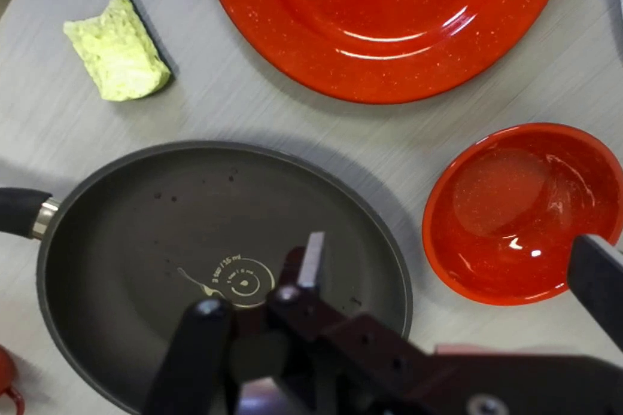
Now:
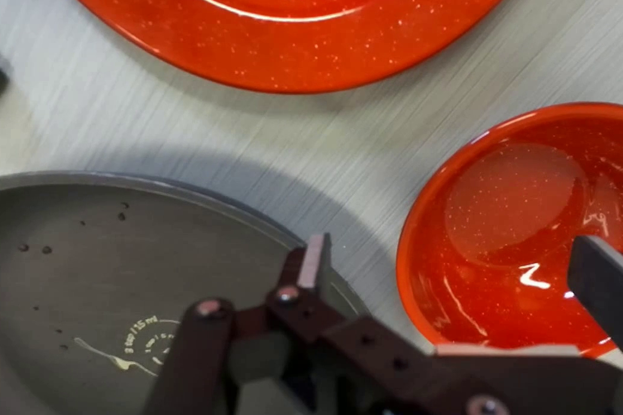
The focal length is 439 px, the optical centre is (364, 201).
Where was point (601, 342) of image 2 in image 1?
[556, 287]
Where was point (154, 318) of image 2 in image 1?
[239, 256]
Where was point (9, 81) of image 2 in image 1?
[175, 80]
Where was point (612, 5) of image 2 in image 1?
[571, 63]
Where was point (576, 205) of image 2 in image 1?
[543, 195]
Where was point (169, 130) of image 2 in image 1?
[275, 120]
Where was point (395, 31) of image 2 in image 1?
[434, 70]
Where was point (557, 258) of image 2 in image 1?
[528, 232]
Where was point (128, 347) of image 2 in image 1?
[215, 277]
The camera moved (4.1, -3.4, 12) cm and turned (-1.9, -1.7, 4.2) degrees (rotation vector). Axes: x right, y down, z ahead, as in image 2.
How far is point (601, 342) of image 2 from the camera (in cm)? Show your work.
In image 1: (556, 287)
Lens distortion: small
With the camera's turn undone = (556, 287) rotated by (1.9, 1.7, -4.2) degrees = (576, 258)
Shift in y = 258 - 342 = -84 px
Pixels from centre = 258 - 201 = 57 px
Depth = (focal length · move down - pixels from centre · move ahead) / shift = (439 · (-3.4) - 57 · 12) / (-84) = (-1492.6 - 684) / (-84) = -2176.6 / (-84) = 25.9 cm
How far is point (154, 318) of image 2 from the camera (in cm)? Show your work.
In image 1: (239, 256)
Lens distortion: small
With the camera's turn undone = (239, 256) rotated by (1.9, 1.7, -4.2) degrees = (257, 249)
Shift in x = 257 - 154 = 103 px
Pixels from centre = 257 - 364 = -107 px
Depth = (focal length · move right - pixels from centre · move ahead) / shift = (439 · 4.1 - (-107) · 12) / 103 = (1799.9 - (-1284)) / 103 = 3083.9 / 103 = 29.9 cm
